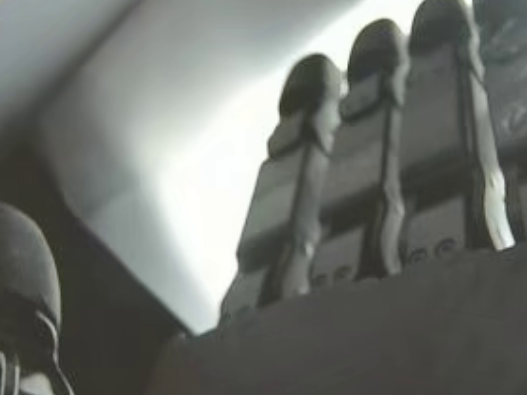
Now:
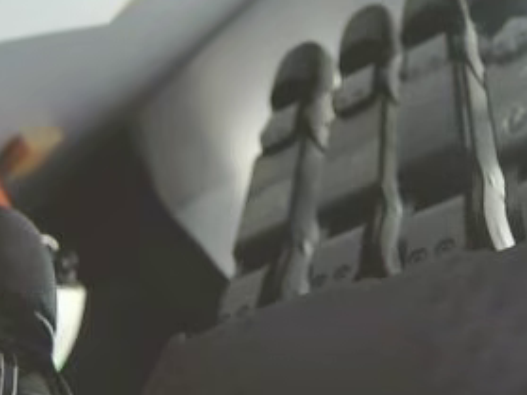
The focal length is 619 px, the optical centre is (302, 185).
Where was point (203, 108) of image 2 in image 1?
[100, 113]
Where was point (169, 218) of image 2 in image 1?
[79, 226]
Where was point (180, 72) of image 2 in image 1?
[74, 77]
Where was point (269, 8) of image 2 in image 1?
[156, 8]
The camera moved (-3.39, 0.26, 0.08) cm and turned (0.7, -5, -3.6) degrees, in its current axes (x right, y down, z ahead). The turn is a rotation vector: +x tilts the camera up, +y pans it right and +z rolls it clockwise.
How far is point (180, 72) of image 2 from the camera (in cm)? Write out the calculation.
Same point in image 1: (74, 77)
Lens distortion: small
Without the rotation = (74, 77) rotated by (-0.7, 5, 3.6) degrees = (141, 76)
Shift in x = 141 - 180 = -39 px
Pixels from centre = 141 - 302 = -161 px
Depth = (focal length × move right - pixels from centre × move ahead) / shift = (619 × (-3.39) - (-161) × 0.08) / (-39) = (-2098.41 - (-12.88)) / (-39) = -2085.53 / (-39) = 53.5 cm
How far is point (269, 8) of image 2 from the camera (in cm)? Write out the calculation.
Same point in image 1: (156, 8)
Lens distortion: small
Without the rotation = (156, 8) rotated by (-0.7, 5, 3.6) degrees = (223, 12)
Shift in x = 223 - 269 = -46 px
Pixels from centre = 223 - 302 = -79 px
Depth = (focal length × move right - pixels from centre × move ahead) / shift = (619 × (-3.39) - (-79) × 0.08) / (-46) = (-2098.41 - (-6.32)) / (-46) = -2092.09 / (-46) = 45.5 cm
